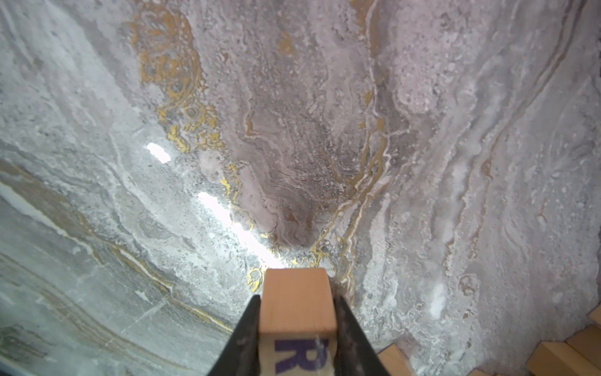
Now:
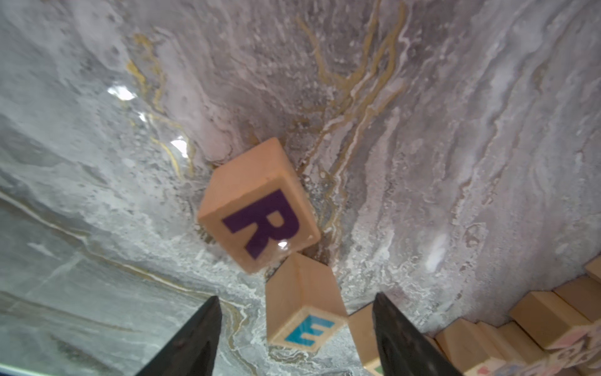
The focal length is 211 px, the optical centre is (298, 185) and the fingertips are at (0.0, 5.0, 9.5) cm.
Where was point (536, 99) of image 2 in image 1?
[489, 181]
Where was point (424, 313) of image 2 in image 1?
[437, 361]
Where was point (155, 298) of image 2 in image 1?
[209, 338]
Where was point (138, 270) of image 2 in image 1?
[201, 313]
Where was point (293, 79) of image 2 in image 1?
[318, 181]
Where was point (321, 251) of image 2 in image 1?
[339, 299]
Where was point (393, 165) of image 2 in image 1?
[390, 231]
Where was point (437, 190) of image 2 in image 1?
[427, 248]
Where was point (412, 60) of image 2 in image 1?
[394, 165]
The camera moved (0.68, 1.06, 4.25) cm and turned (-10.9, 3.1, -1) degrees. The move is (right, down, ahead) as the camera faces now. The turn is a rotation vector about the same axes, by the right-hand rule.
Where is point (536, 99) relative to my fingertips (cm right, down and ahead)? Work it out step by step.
Same point in image 1: (489, 181)
Lens distortion: small
Without the rotation = (489, 181) rotated by (10.9, -3.1, 1) degrees = (473, 145)
Shift in x = 473 - 536 = -63 px
Pixels from centre = 473 - 298 = 175 px
Depth = (focal length * move right - pixels from centre * move ahead) / shift = (211 * 0.68 - 175 * 4.25) / (-63) = (143.48 - 743.75) / (-63) = -600.27 / (-63) = 9.5 cm
Right of the camera ≈ 10.8 cm
Down from the camera ≈ -3.6 cm
From the fingertips = (right, down, depth) - fingertips = (10.8, -3.6, 9.5) - (0.0, 5.0, 9.5) = (10.8, -8.6, 0.0) cm
Between the fingers? no
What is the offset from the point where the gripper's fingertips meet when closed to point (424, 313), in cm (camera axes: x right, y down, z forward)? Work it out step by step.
Same point in image 1: (437, 361)
Lens distortion: small, but non-square pixels can throw off triangulation
Estimated depth ≈ 17.0 cm
Right of the camera ≈ 10.2 cm
Down from the camera ≈ 9.7 cm
From the fingertips = (right, down, depth) - fingertips = (10.2, 9.7, 17.0) - (0.0, 5.0, 9.5) = (10.2, 4.7, 7.5) cm
Between the fingers? no
